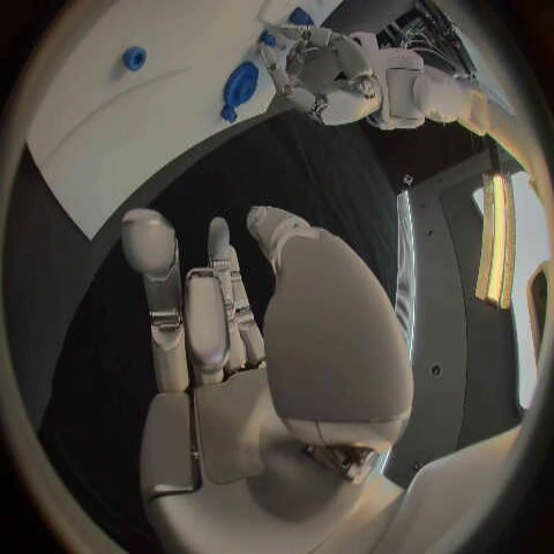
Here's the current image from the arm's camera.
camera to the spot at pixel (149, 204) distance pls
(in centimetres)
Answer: 18.4 centimetres
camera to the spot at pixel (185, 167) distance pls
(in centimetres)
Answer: 21.5 centimetres
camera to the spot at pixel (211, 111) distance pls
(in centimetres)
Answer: 16.1 centimetres
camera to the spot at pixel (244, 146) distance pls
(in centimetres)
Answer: 29.6 centimetres
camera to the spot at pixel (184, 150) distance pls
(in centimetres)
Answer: 17.6 centimetres
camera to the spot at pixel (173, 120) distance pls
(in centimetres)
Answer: 12.0 centimetres
